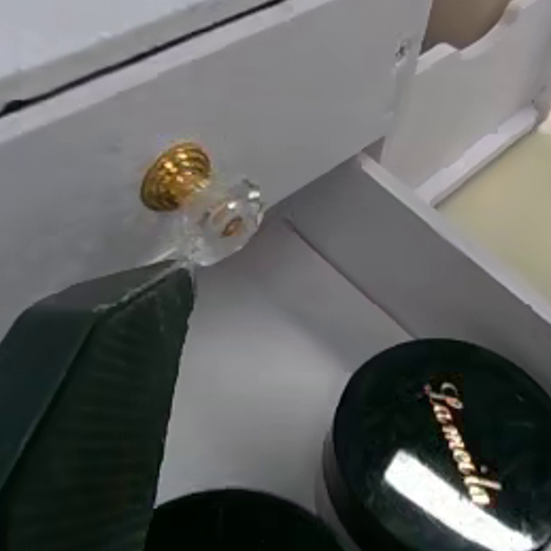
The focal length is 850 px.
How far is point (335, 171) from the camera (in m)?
0.216
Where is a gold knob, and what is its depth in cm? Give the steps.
Position in the image: (188, 186)
Opposite edges: (144, 204), (205, 151)
Apparent span = √((205 − 144)² + (204 − 151)²) = 81 px
Actual span ≈ 1.4 cm
Distance from the camera = focal length × actual span / apparent span = 850 × 1.4 / 81 = 14.7 cm
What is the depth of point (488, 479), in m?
0.170
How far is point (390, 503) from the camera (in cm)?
16.4
